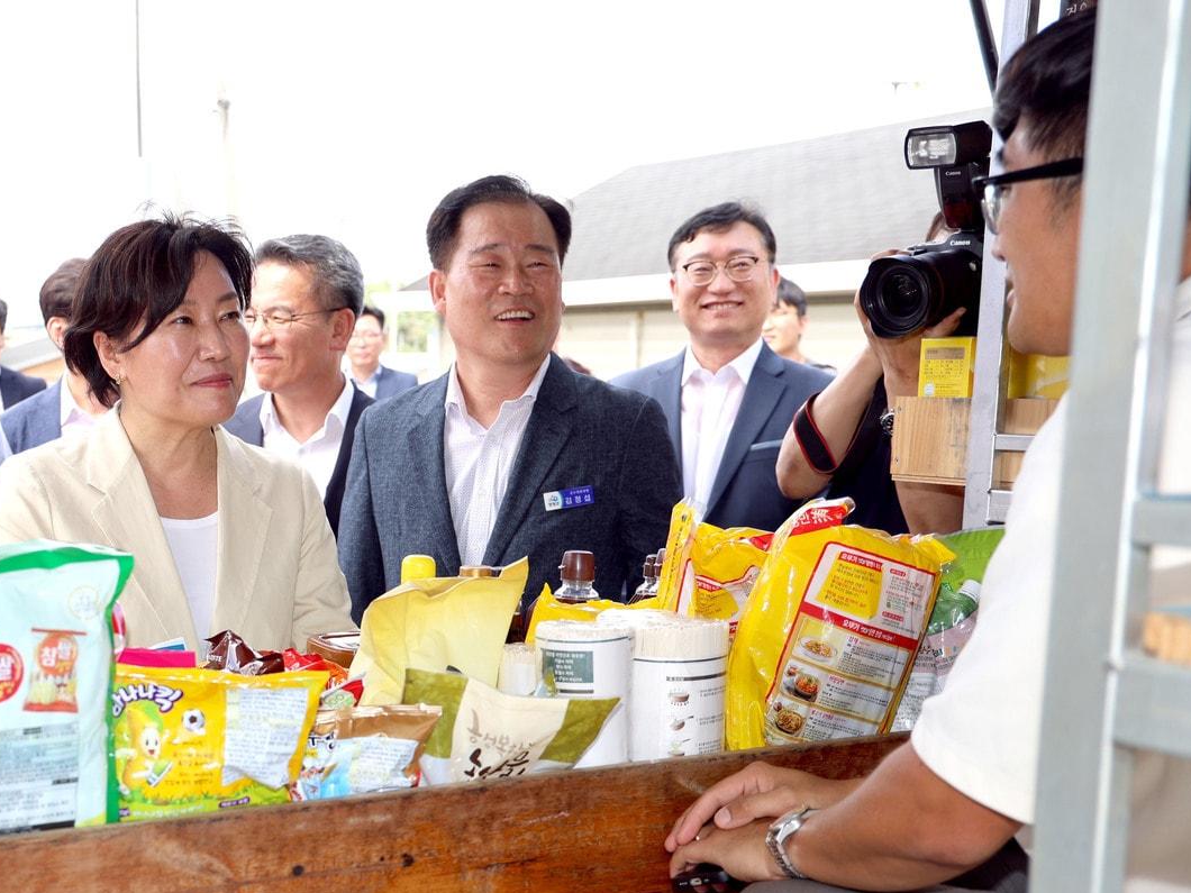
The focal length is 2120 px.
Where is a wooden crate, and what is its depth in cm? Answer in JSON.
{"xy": [947, 438], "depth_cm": 232.8}
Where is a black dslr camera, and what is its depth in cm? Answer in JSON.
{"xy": [946, 258], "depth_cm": 228.0}
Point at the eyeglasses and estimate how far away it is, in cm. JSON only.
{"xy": [1002, 180], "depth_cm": 167.8}
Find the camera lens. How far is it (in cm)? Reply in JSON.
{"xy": [923, 289], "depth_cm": 229.3}
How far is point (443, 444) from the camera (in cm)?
302.3
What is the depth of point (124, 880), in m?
1.655
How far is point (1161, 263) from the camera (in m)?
1.256
